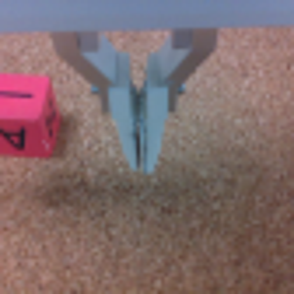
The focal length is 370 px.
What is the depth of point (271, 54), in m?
0.29
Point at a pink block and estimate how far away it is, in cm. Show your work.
Pixel: (29, 117)
Edges: (29, 78), (29, 155)
Size in pixels = 155 - 78 = 77 px
True size ≈ 4.5 cm
Depth = focal length * true size / size in pixels = 370 * 4.5 / 77 = 21.6 cm
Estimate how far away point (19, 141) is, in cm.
21.2
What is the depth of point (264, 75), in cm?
27.6
